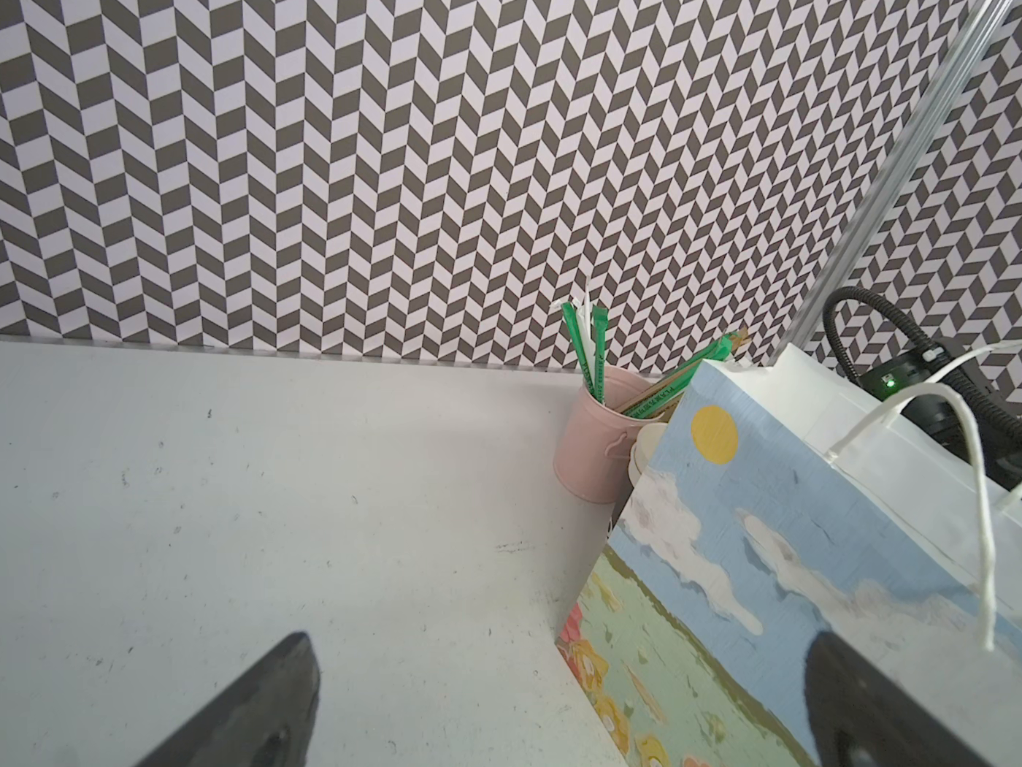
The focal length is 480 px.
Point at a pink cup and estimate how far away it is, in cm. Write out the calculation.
Pixel: (596, 441)
Edge pixels: (583, 499), (626, 369)
Apparent size = sqrt((626 - 583)^2 + (499 - 369)^2) = 137 px
Actual size ≈ 15.5 cm
Depth = focal length * actual size / apparent size = 480 * 15.5 / 137 = 54.3 cm
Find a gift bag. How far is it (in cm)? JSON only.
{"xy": [771, 630], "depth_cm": 25.5}
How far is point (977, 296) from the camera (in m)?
0.714
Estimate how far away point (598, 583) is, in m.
0.354
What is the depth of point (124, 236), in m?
0.499
